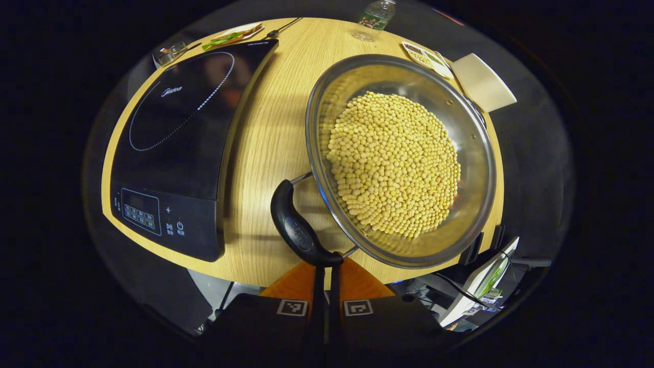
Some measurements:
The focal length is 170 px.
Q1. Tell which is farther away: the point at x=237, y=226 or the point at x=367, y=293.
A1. the point at x=237, y=226

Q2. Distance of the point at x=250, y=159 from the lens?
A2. 15.7 cm

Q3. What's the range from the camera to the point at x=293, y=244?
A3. 10.7 cm

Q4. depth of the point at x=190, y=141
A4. 10.4 cm

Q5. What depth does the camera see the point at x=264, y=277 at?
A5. 15.2 cm

